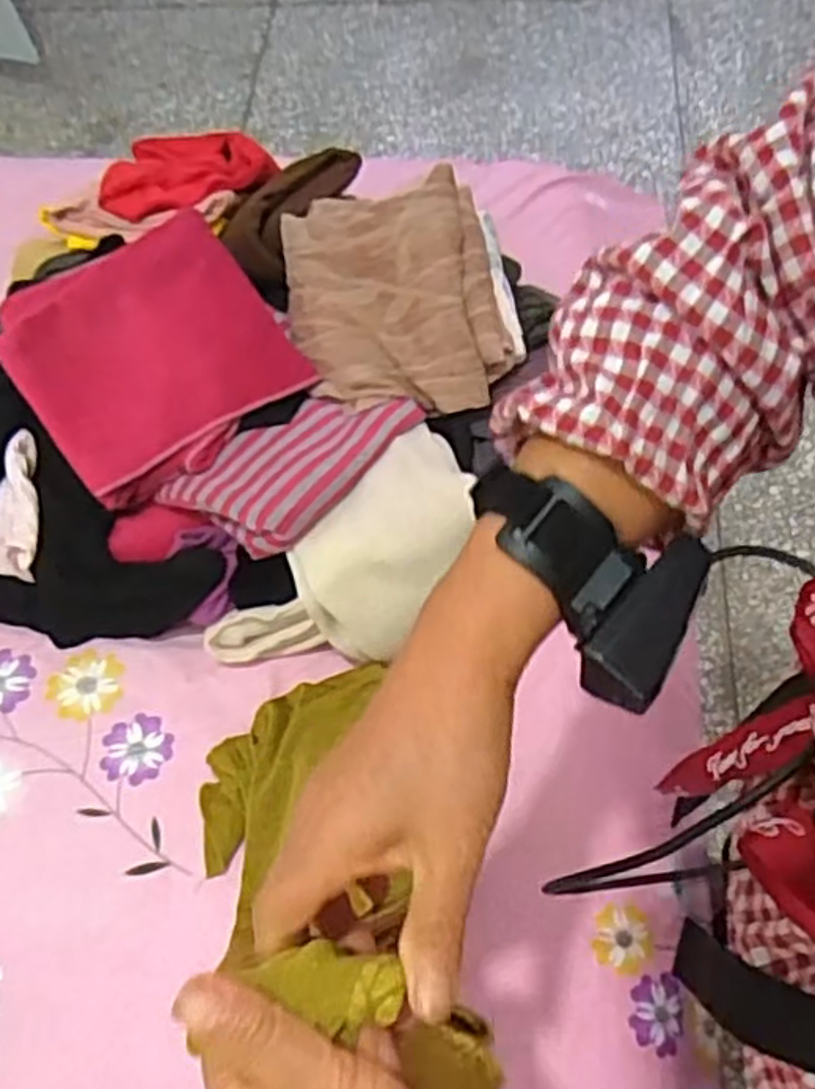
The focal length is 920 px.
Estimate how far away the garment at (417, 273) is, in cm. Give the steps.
Edges: (368, 199), (429, 414)
True span ≈ 20.9 cm
Span in the image = √((429 - 368)² + (414 - 199)²) = 223 px
Distance = focal length · true span / span in the image = 920 · 20.9 / 223 = 86.2 cm
